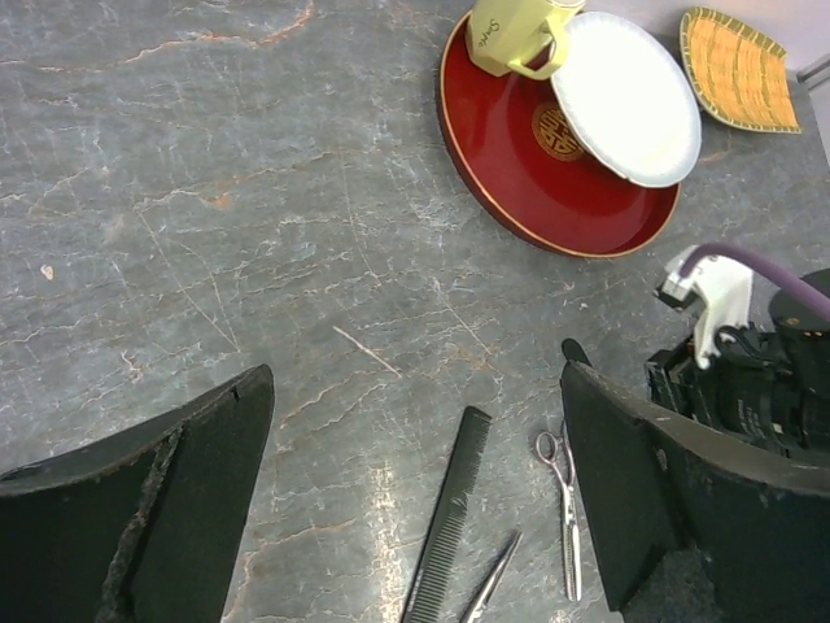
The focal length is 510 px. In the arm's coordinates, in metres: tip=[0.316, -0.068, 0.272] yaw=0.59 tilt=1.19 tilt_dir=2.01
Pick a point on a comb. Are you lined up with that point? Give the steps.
Comb: pixel (424, 600)
Going straight down, the gripper lands at: (298, 429)
Error right in the picture ≈ 0.104 m
Error up in the picture ≈ -0.126 m
Picture right, in the arm's axes = (cos(yaw), sin(yaw)) = (cos(0.59), sin(0.59)) = (0.831, 0.556)
Picture up, in the arm's axes = (-sin(yaw), cos(yaw)) = (-0.556, 0.831)
Move = error right × picture right + error up × picture up = 0.104 × (0.831, 0.556) + (-0.126) × (-0.556, 0.831) = (0.156, -0.047) m
Target = tip + move = (0.316, -0.068) + (0.156, -0.047) = (0.472, -0.115) m
Distance to move = √(0.156² + (-0.047)²) = 0.163 m
Lined up (within 0.02 m)? 0.163 ≥ 0.02, so no
